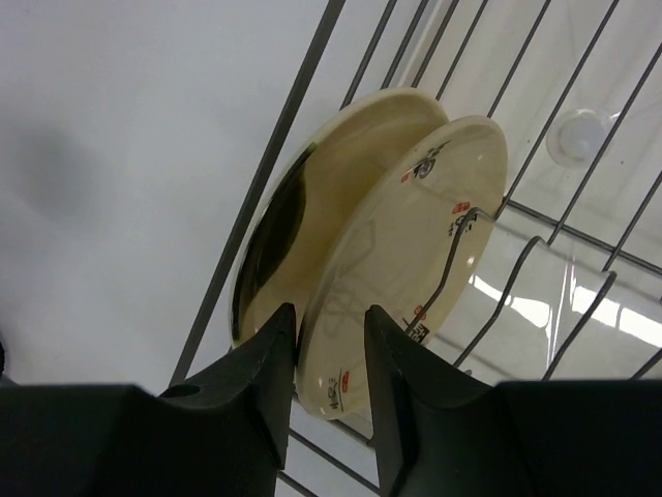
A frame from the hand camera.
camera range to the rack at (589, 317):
9.8 inches
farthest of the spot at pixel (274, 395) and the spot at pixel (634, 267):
the spot at pixel (634, 267)
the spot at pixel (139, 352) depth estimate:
14.4 inches
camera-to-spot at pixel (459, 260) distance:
8.4 inches
